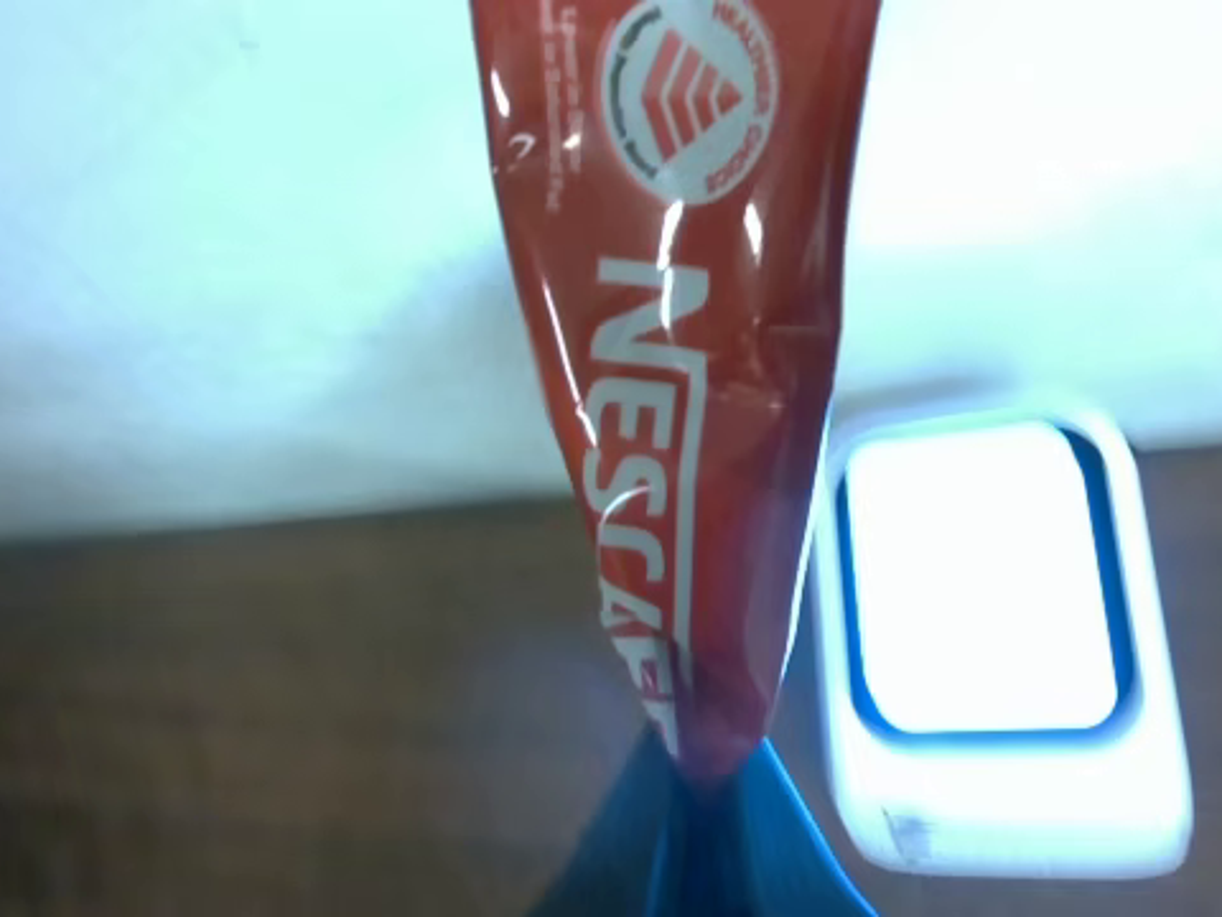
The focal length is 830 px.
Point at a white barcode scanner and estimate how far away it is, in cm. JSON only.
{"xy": [999, 696], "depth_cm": 21.3}
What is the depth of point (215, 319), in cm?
31.7
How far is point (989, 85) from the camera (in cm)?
20.6
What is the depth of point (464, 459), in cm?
39.4
